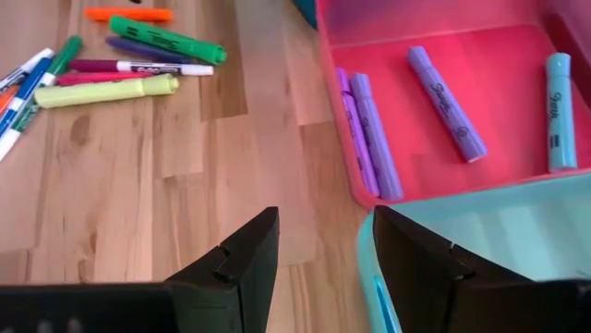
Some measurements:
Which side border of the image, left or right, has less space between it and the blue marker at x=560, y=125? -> right
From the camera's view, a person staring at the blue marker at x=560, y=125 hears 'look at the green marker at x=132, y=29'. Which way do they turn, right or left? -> left
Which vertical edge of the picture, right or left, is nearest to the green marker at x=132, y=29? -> left
